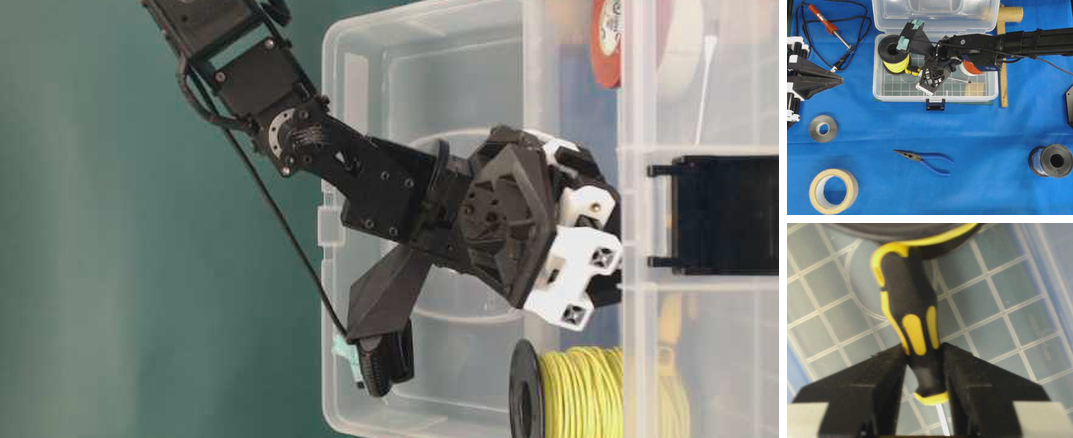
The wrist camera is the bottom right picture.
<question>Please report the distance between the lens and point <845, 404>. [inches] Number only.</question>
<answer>3.1</answer>
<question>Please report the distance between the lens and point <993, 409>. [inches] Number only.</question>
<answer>3.1</answer>
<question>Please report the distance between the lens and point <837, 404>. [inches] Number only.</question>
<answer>3.1</answer>
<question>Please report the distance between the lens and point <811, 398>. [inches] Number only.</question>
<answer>3.2</answer>
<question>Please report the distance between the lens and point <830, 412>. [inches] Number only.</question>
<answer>3.1</answer>
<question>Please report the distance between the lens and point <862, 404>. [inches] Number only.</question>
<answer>3.1</answer>
